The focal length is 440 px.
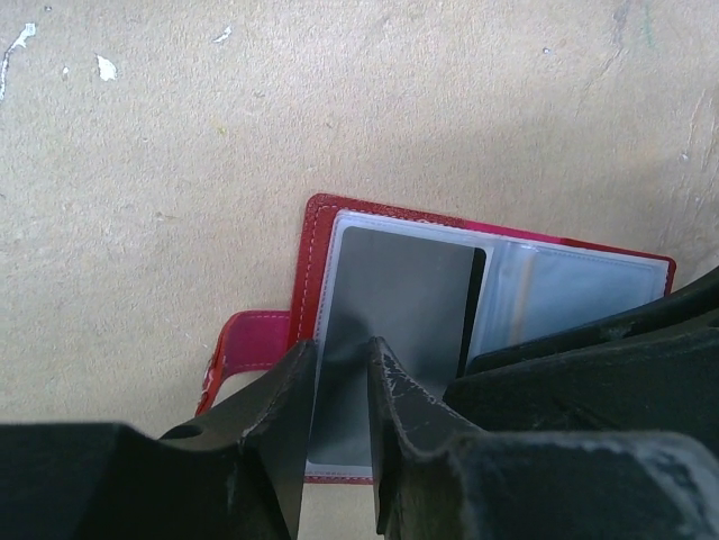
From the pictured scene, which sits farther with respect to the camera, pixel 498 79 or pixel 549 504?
pixel 498 79

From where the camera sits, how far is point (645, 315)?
13.8cm

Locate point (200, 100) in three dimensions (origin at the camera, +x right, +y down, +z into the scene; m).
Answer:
(-0.052, -0.055, 0.138)

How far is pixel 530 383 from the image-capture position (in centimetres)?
12.4

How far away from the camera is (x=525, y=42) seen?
16.3 centimetres

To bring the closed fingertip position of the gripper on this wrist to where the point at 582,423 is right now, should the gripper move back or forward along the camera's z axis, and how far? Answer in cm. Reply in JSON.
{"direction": "back", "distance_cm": 3.1}

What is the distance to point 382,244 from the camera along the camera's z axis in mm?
155

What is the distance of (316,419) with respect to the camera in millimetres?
155

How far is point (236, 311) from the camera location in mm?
149

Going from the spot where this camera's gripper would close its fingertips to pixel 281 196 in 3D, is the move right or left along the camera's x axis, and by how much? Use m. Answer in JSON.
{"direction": "left", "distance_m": 0.020}

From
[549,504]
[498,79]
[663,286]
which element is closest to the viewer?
[549,504]

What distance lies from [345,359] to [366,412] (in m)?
0.022

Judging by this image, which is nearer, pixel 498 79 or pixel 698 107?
pixel 498 79

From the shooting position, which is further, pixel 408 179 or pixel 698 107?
pixel 698 107

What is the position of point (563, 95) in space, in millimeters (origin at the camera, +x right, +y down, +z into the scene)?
(77, -70, 169)

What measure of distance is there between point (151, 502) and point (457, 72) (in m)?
0.161

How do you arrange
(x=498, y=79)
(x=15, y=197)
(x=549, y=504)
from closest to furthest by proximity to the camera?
(x=549, y=504), (x=15, y=197), (x=498, y=79)

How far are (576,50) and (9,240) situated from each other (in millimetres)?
208

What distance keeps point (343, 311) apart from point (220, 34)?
9.8 centimetres

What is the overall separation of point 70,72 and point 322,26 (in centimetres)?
7.9

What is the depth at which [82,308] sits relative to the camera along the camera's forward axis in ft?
0.450

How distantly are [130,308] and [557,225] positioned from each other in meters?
0.160

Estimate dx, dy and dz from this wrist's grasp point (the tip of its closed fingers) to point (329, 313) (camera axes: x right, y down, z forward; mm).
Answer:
(-4, -11, 5)

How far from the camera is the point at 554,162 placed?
171 millimetres

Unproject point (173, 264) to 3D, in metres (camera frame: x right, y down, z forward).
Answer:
(-0.063, -0.003, 0.142)

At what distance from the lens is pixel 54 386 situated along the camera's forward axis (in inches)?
5.43

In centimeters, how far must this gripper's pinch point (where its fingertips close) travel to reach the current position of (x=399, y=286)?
3.0
